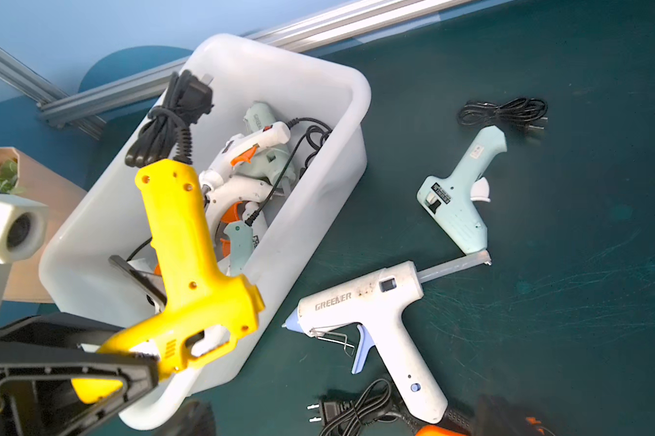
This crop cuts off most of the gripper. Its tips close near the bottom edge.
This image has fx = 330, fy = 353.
In the direction the gripper is pointing, how far off is the yellow glue gun at 212,297, in cm?
10.8 cm
How far would the fingers have to move in a straight line to touch the blue trigger, in cm?
27.3 cm
How far ahead, along the approach direction, is the white glue gun at 368,301 from the gripper fingers, in cm?
22.4 cm
Lateral shift needed to align the end effector with the white glue gun at 368,301, in cm?
Right by 3.1 cm
Lateral offset direction of the yellow glue gun at 212,297 relative to the TCP: left or right?
Left
